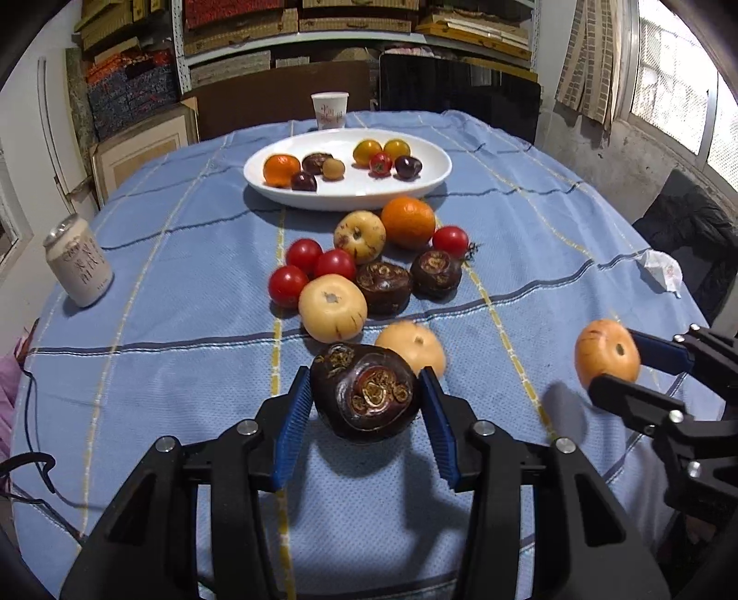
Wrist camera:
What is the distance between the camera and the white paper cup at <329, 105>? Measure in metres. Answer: approx. 0.437 metres
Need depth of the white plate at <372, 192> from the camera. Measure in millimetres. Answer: approx. 235 millimetres
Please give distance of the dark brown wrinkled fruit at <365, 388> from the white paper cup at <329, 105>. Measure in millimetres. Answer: approx. 531 millimetres
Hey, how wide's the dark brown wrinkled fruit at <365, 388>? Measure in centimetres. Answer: approx. 4.2 centimetres
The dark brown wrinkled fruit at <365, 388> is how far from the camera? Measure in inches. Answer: approx. 4.1 inches
